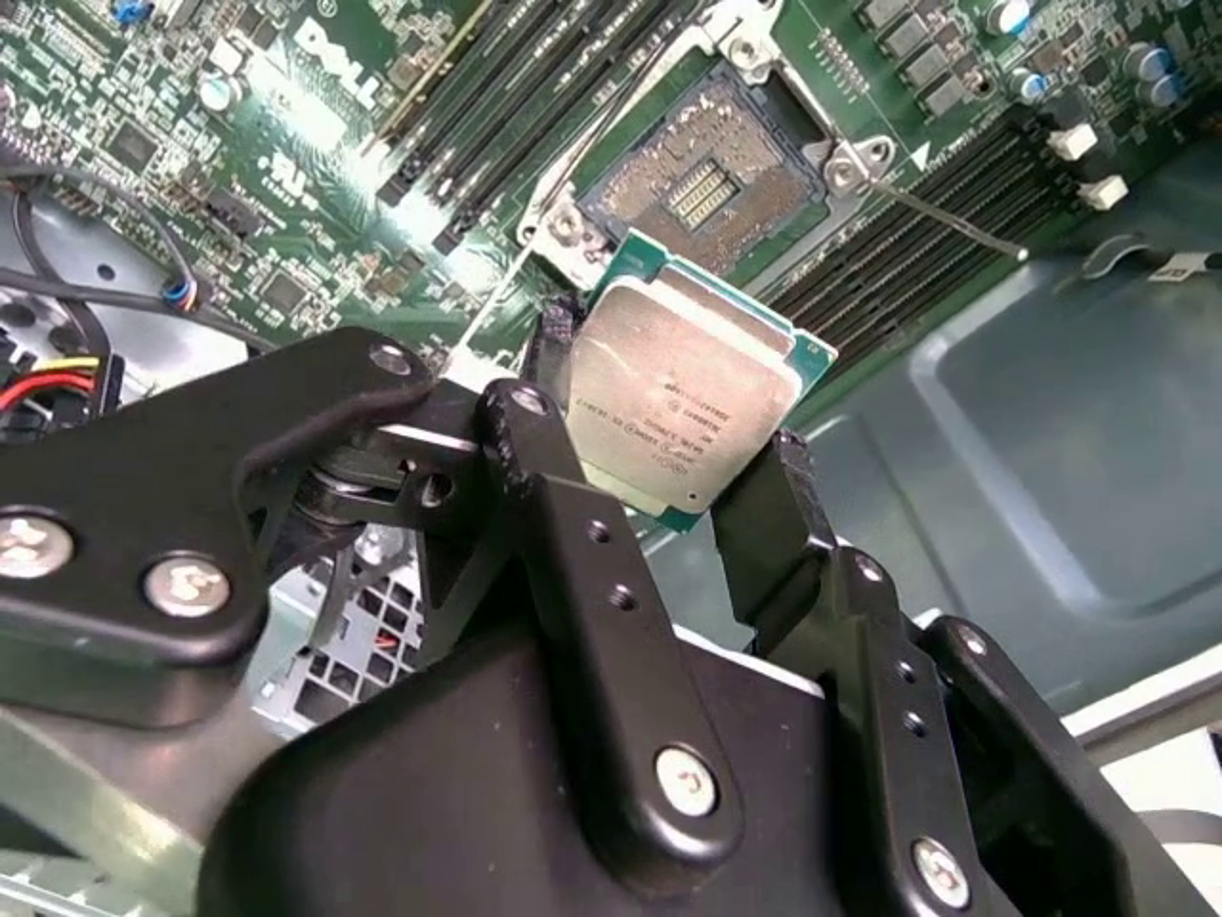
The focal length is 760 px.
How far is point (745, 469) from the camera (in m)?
0.152
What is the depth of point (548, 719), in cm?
7.0
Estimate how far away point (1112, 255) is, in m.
0.222
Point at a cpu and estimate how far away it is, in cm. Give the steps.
Position in the image: (678, 409)
Edge pixels: (576, 331), (762, 445)
Size in the image = √((762 − 576)² + (445 − 331)²) = 218 px
True size ≈ 4.2 cm
Depth = focal length × true size / size in the image = 760 × 4.2 / 218 = 14.6 cm
